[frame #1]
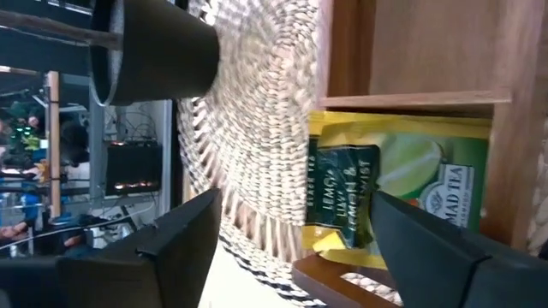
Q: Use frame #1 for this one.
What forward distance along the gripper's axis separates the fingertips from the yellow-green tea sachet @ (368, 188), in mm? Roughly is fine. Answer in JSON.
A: {"answer_mm": 7}
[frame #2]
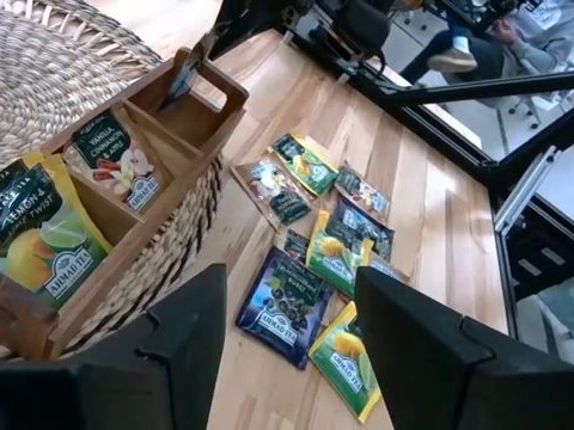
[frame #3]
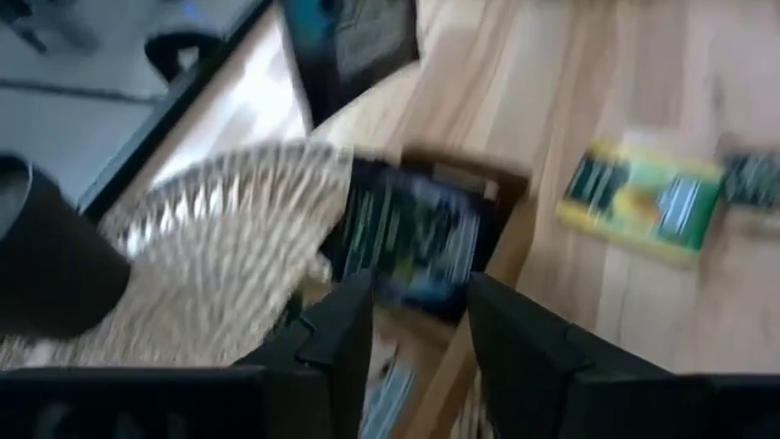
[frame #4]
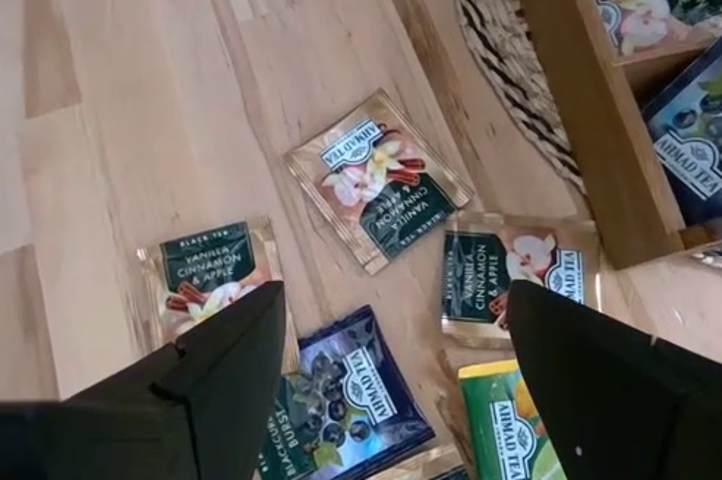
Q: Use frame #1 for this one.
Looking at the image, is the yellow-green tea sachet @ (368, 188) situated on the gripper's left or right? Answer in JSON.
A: {"answer": "right"}
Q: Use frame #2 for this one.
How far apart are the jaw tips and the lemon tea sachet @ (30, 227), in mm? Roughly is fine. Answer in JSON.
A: {"answer_mm": 157}
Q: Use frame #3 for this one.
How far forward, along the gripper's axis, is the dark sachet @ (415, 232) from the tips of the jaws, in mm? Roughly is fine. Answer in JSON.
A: {"answer_mm": 81}
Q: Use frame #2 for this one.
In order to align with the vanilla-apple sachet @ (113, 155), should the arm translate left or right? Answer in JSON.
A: {"answer": "left"}
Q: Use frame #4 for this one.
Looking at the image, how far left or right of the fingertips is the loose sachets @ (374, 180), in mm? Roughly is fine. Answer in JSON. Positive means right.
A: {"right_mm": -4}
